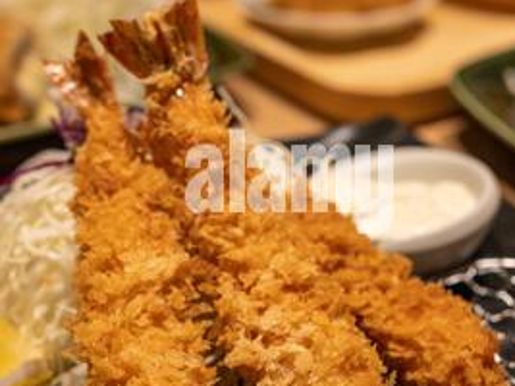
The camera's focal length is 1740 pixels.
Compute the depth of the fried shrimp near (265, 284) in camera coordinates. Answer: 0.535m.
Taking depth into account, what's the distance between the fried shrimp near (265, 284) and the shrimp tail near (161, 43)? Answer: 0.091m.
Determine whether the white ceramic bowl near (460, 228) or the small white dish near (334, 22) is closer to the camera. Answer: The white ceramic bowl.
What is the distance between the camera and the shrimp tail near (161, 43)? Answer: 0.568m.
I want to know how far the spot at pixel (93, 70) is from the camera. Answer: 0.589m.
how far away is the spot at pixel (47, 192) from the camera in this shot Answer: 0.598m.
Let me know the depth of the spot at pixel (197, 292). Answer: 0.546m.
